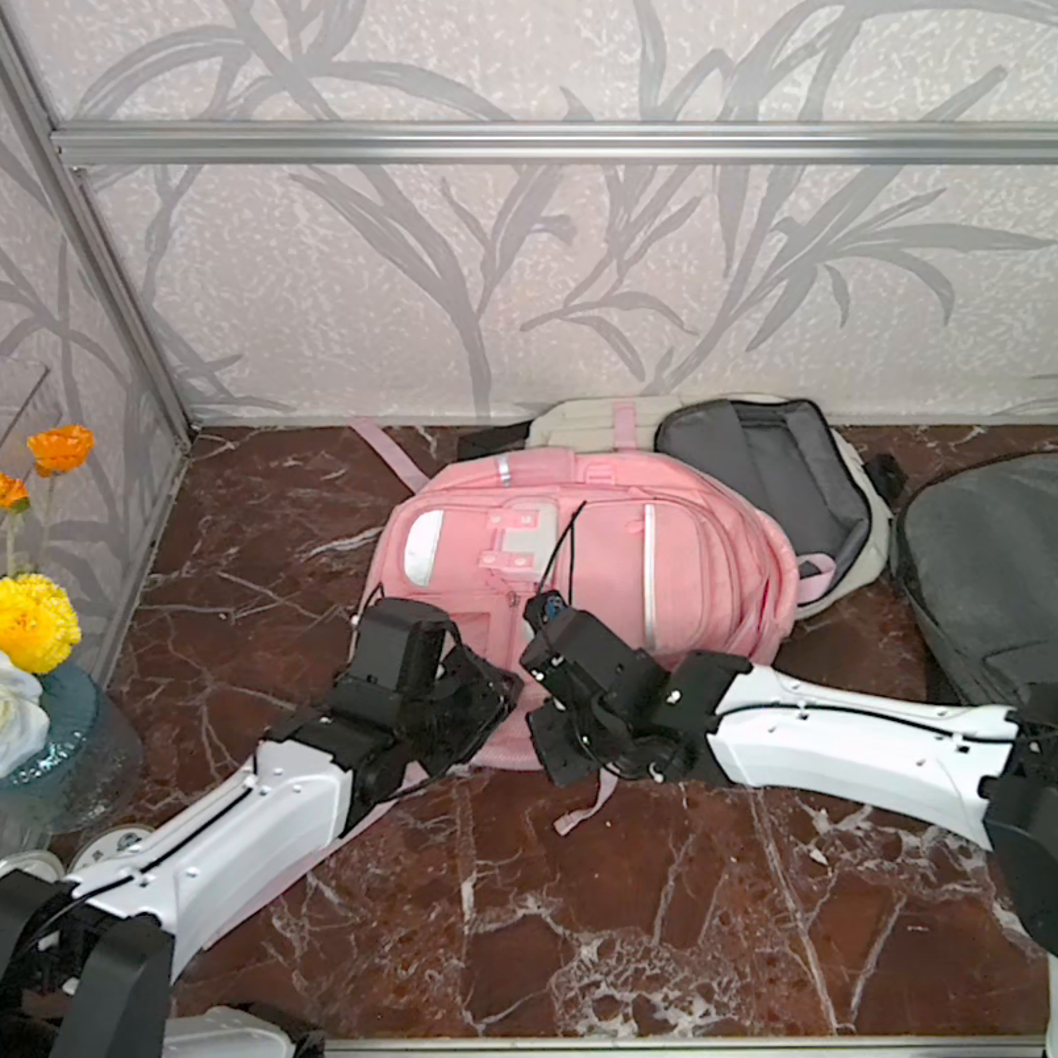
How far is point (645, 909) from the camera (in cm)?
85.6
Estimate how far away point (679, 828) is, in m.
0.904
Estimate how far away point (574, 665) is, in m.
0.663
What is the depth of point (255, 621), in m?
1.052
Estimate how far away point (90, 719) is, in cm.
85.9
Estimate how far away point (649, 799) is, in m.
0.920
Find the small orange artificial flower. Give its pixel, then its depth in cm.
(54, 452), 75.0 cm
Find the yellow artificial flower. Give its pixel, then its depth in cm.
(30, 619), 68.1 cm
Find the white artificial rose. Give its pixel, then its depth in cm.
(0, 724), 61.3 cm
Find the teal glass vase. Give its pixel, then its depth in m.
(69, 790), 0.886 m
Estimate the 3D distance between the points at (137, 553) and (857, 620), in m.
0.846
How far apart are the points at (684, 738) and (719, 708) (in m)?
0.029
